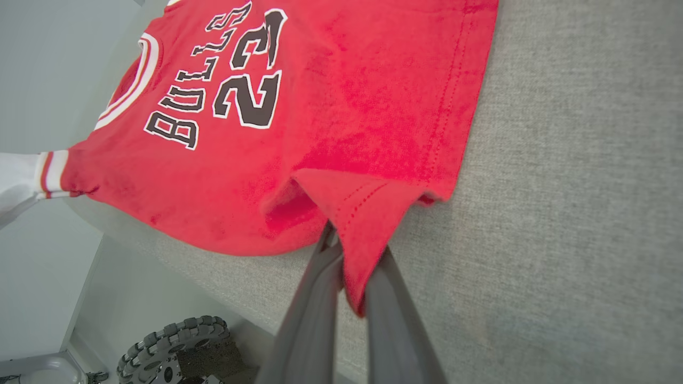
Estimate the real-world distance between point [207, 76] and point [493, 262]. 26.5 centimeters.
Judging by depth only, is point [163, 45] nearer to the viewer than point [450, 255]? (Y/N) N.
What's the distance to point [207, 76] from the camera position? 24.1 centimeters.
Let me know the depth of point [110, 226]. 32.6 centimeters.
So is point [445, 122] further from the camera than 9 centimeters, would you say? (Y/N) Y.
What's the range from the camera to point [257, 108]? 19.8 centimeters.
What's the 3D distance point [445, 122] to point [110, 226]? 40.4 centimeters.
